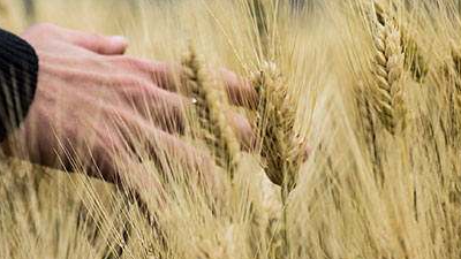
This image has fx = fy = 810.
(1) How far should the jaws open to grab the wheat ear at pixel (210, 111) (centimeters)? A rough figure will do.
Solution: 2
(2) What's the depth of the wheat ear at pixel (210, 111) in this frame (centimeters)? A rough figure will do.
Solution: 52
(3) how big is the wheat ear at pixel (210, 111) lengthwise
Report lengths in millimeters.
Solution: 85
